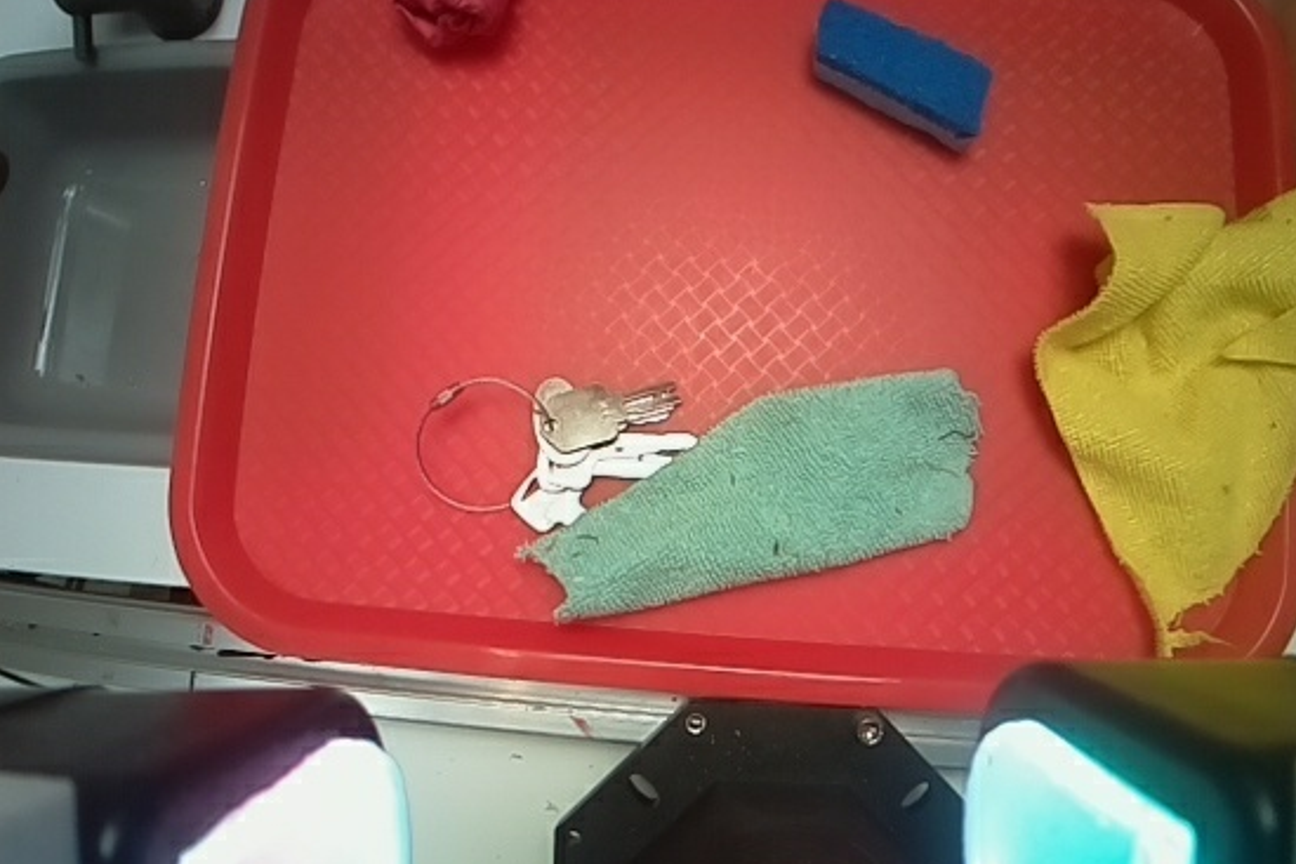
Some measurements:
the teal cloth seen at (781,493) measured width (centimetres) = 6.1
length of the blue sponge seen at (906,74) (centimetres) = 7.0
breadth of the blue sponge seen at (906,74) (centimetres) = 3.3
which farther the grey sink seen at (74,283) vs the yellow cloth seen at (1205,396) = grey sink
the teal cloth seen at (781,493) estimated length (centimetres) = 16.0
